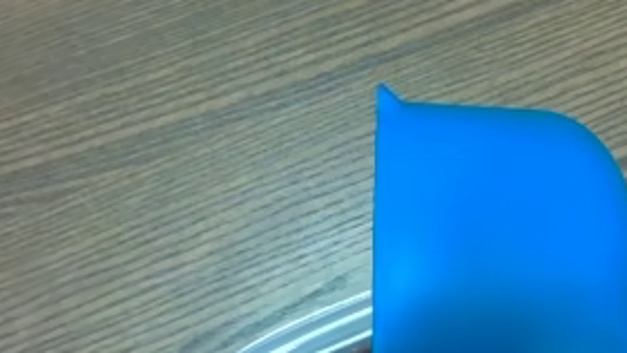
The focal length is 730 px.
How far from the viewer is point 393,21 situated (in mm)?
331

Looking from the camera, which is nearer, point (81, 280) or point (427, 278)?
point (427, 278)

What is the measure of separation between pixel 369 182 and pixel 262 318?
0.075 metres

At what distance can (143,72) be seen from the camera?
340mm

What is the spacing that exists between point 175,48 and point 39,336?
5.44 inches

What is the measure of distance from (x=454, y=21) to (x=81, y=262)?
0.637 feet

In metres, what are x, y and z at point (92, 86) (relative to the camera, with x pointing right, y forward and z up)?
(-0.098, 0.342, 0.040)

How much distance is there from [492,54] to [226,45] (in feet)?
0.393

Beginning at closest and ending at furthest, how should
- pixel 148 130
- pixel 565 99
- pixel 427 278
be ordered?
1. pixel 427 278
2. pixel 565 99
3. pixel 148 130

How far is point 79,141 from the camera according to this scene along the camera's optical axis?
1.100 ft

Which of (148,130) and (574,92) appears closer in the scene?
(574,92)

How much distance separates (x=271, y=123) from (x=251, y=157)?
0.68 inches

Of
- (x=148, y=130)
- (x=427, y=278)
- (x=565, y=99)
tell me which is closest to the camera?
(x=427, y=278)

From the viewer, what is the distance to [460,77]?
1.047 feet

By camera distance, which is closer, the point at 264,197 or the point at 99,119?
the point at 264,197

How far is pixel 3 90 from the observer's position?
1.140 ft

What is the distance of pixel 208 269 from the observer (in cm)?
31.1

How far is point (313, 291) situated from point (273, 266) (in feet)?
0.066

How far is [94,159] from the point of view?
0.332 m

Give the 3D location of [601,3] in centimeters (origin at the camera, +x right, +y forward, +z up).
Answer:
(13.1, 32.0, 7.9)

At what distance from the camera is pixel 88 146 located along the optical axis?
0.334 metres

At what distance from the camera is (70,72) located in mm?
346

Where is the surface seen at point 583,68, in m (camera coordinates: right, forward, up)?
(0.120, 0.313, 0.048)
